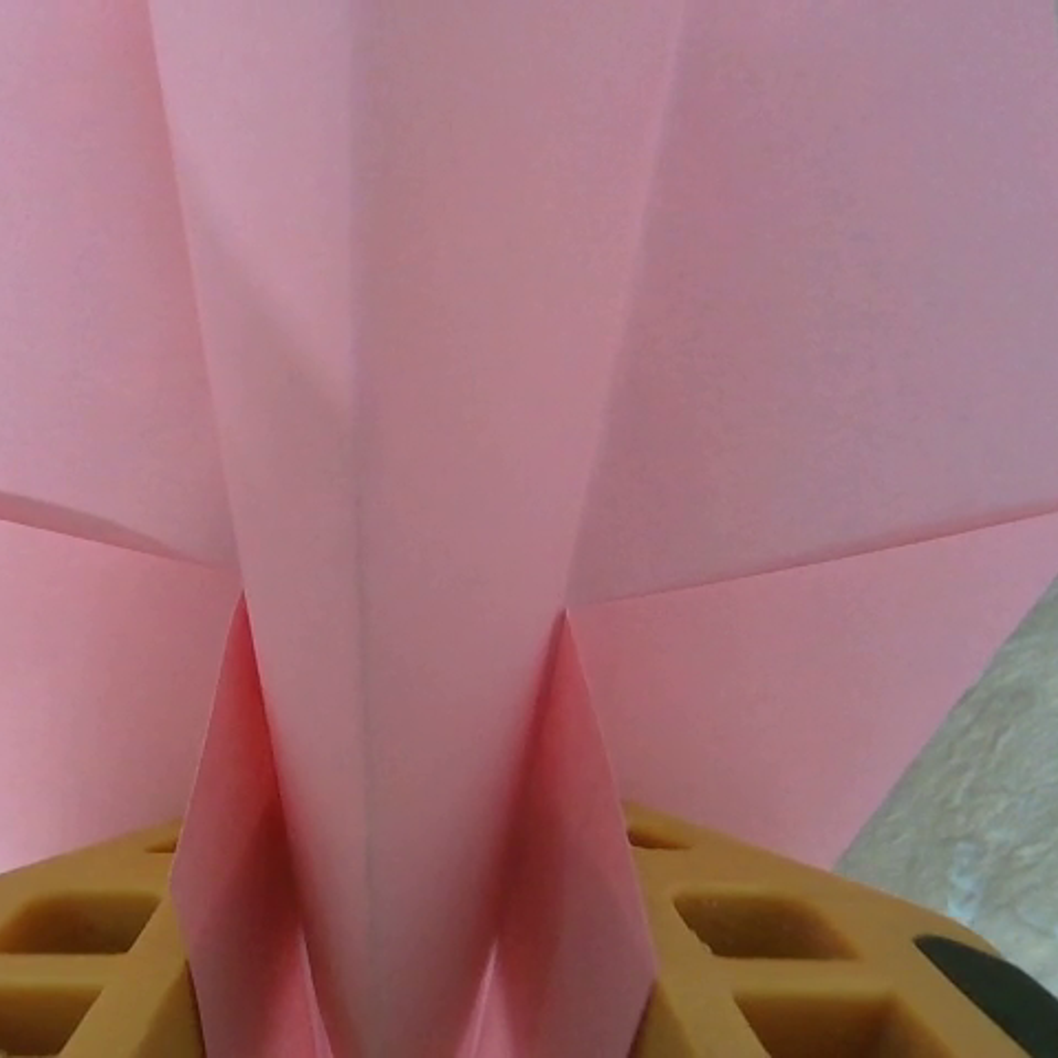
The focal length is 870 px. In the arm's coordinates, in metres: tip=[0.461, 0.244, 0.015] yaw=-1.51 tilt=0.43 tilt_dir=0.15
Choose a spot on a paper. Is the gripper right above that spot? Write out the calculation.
Paper: pixel (459, 336)
Going straight down, the gripper lands at: (420, 836)
Offset right in the image ≈ 0.003 m
Offset up in the image ≈ 0.051 m
Image right, in the arm's axes = (cos(yaw), sin(yaw)) = (cos(-1.51), sin(-1.51)) = (0.061, -0.998)
Image up, in the arm's axes = (-sin(yaw), cos(yaw)) = (0.998, 0.061)
Move = offset right * image right + offset up * image up = 0.003 * (0.061, -0.998) + 0.051 * (0.998, 0.061) = (0.051, 0.000) m
New position = tip + move = (0.461, 0.244) + (0.051, 0.000) = (0.512, 0.244) m
Length of the move = sqrt(0.051^2 + 0.000^2) = 0.051 m
Lined up (within 0.02 m)? 0.051 >= 0.02, so no
